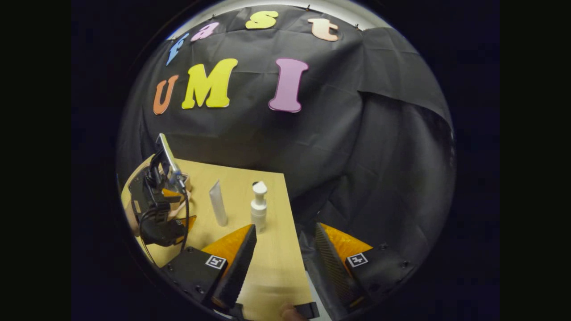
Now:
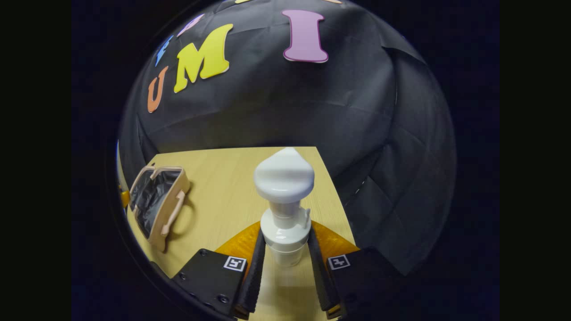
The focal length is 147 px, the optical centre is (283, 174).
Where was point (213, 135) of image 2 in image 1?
[207, 155]
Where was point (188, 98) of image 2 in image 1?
[193, 118]
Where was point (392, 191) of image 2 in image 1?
[344, 213]
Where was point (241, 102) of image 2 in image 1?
[232, 134]
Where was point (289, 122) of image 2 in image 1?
[265, 154]
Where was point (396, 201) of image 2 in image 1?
[347, 221]
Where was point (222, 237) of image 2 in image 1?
[208, 228]
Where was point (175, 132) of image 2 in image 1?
[176, 145]
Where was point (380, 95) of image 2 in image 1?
[343, 136]
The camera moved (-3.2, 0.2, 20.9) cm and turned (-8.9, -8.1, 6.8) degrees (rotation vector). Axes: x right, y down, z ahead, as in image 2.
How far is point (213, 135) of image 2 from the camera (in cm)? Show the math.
Same point in image 1: (207, 155)
Lens distortion: too large to triangulate
Estimated depth: about 61.3 cm
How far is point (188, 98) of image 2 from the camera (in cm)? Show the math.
Same point in image 1: (193, 118)
Lens distortion: too large to triangulate
Estimated depth: about 47.6 cm
